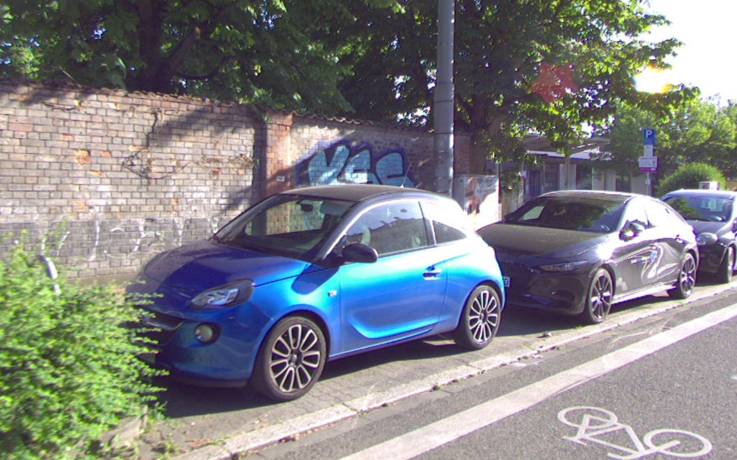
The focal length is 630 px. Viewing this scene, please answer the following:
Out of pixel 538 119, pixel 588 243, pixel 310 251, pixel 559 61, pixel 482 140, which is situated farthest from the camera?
pixel 538 119

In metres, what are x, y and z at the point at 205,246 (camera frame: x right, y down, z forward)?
(-1.31, 0.13, 4.96)

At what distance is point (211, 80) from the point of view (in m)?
9.03

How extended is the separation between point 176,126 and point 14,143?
2.02 meters

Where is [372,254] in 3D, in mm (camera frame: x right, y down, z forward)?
(15, 173, 4796)

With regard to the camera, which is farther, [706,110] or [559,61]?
[706,110]

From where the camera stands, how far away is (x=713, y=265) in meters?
11.2

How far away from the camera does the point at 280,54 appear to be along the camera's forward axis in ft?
31.2

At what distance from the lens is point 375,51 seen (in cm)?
1608

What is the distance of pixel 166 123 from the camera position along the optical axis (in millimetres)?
7608

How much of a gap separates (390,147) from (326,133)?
1.50 metres

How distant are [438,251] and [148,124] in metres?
3.98

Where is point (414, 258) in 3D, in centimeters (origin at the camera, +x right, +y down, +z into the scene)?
(37, 22, 545)

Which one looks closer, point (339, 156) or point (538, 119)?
point (339, 156)

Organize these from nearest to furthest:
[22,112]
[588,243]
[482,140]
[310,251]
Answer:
[310,251] → [22,112] → [588,243] → [482,140]

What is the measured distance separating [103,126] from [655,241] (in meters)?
7.08

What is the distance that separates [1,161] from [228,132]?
2.95 m

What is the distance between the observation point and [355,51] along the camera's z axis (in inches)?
594

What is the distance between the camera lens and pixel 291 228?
16.7ft

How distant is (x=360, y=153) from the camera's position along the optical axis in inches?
403

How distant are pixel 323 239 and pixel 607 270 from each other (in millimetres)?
4209

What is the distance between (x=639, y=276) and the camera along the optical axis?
8.26m

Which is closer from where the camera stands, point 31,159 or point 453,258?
point 453,258
